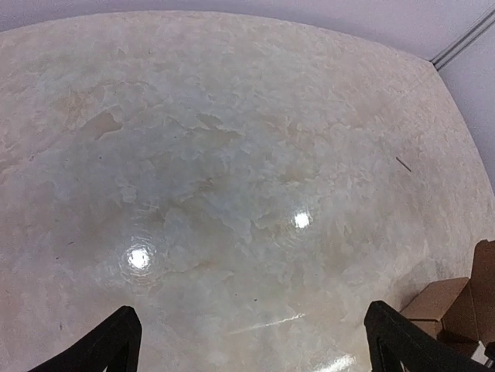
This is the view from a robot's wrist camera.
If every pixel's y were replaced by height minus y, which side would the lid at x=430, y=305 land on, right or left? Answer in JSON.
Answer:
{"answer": "right"}
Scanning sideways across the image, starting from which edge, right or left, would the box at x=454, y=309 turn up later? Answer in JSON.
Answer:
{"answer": "left"}
